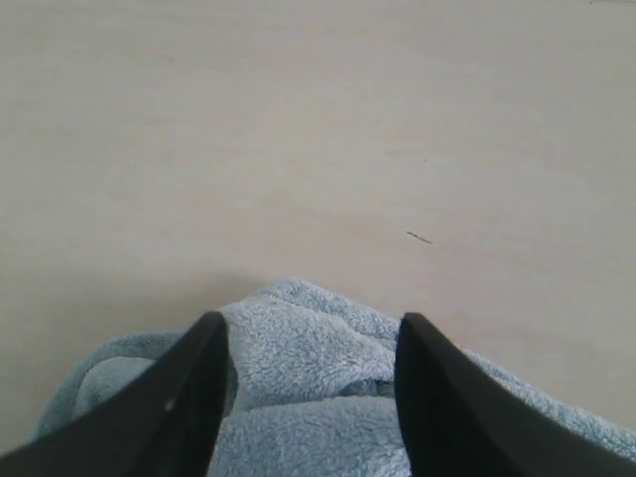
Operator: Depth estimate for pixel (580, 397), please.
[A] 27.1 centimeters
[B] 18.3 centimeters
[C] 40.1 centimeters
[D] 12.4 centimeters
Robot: A
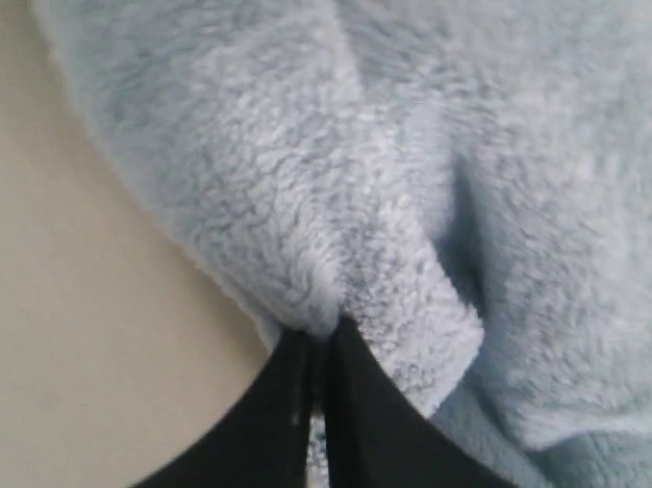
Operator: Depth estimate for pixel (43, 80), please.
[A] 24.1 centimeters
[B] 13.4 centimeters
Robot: B
